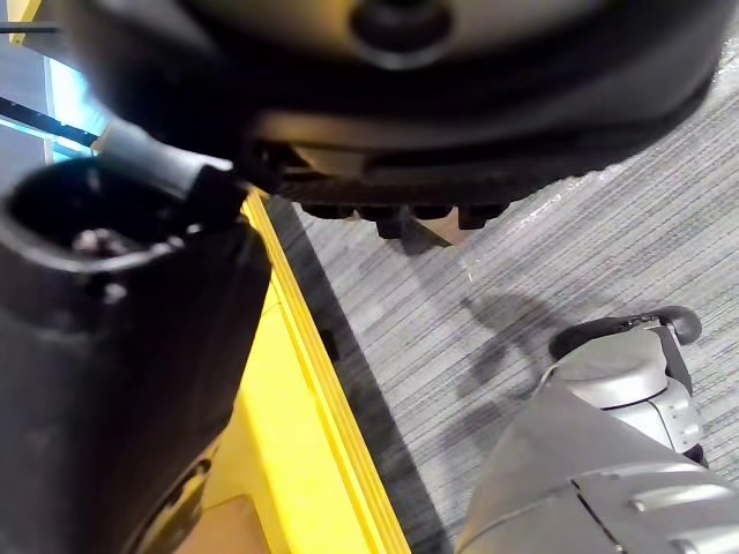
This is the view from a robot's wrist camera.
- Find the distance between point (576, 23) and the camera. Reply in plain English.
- 1.6 in, roughly.
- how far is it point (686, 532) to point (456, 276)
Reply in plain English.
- It's about 23.1 in.
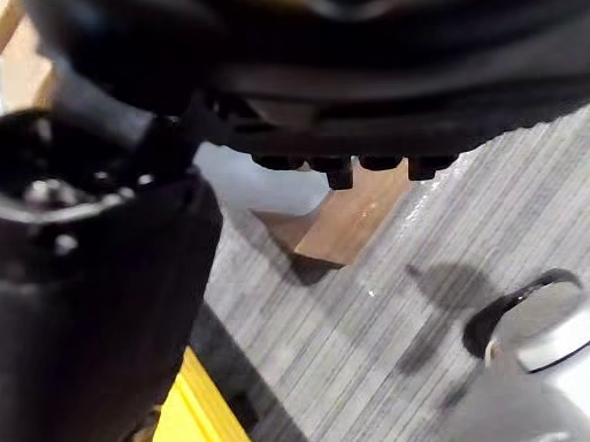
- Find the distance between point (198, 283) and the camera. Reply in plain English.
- 2.6 in, roughly.
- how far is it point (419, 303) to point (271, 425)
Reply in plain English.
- It's about 15.6 in.
